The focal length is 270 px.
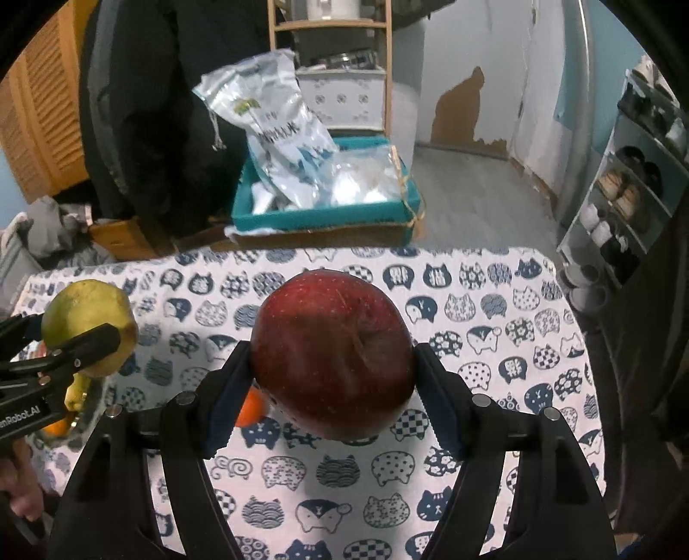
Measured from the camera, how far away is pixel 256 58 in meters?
0.368

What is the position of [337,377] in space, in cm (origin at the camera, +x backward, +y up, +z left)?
(-8.7, -3.4, -0.1)

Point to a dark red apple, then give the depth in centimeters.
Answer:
[332, 358], 8.8 centimeters

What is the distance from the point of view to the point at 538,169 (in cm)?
114.5

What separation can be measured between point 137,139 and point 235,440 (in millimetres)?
570

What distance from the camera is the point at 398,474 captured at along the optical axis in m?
0.195

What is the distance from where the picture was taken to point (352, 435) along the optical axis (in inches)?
3.63

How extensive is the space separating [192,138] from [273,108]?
0.702ft

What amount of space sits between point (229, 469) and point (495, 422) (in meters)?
0.249

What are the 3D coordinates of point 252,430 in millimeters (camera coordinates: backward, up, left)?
(-226, -152, 80)

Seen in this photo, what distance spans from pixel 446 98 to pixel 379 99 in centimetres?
97.2

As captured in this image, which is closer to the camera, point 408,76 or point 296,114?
point 296,114

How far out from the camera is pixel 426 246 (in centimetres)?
90.6

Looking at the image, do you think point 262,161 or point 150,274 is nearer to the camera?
point 150,274

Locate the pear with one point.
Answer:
[88,323]

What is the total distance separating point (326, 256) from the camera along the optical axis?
1.097 feet

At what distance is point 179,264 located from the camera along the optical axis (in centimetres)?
33.6

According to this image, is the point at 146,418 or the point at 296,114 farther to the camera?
the point at 296,114

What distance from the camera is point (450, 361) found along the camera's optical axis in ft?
0.868
